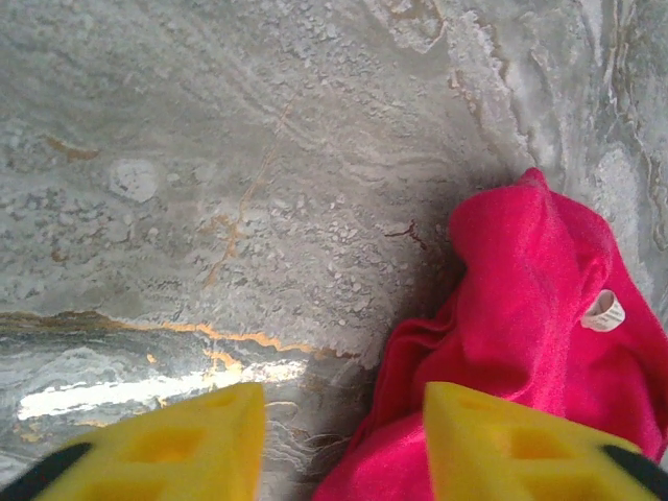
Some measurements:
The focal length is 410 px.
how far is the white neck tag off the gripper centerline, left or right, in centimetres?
Around 12.3cm right.
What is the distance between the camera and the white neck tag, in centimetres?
Estimated at 19.1cm.
